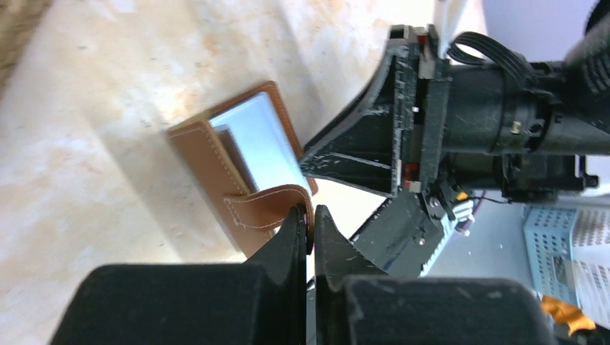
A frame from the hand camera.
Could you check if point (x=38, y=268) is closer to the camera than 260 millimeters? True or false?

true

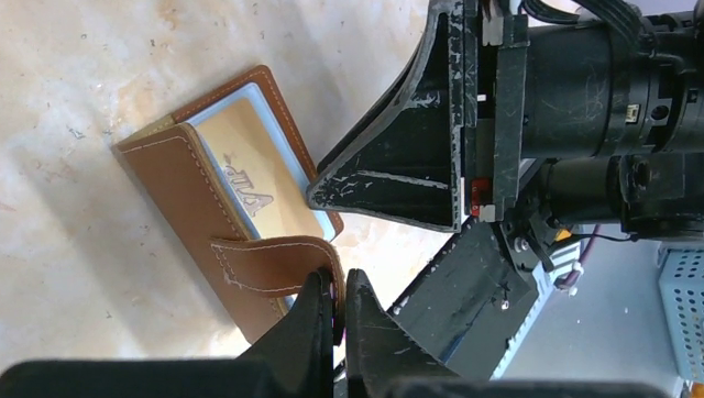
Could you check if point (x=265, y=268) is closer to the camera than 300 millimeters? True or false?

true

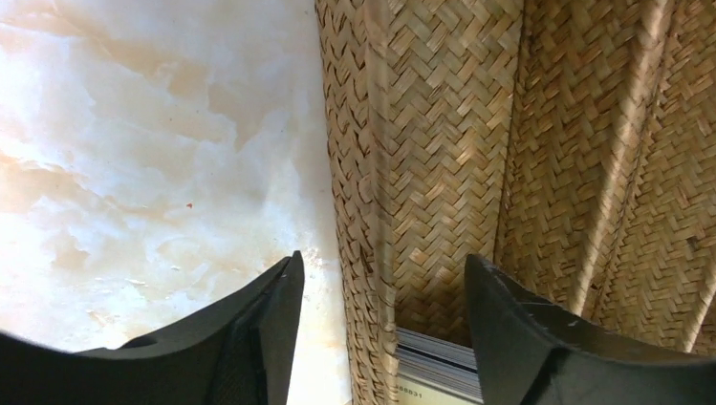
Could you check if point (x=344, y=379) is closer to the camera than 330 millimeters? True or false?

true

